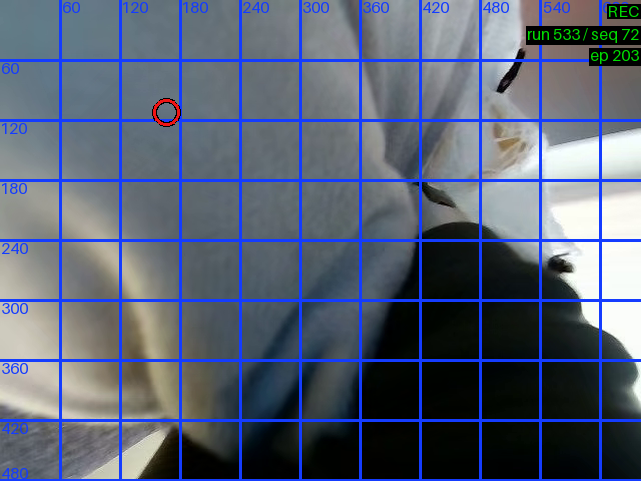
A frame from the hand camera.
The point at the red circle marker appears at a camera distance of 5 cm.
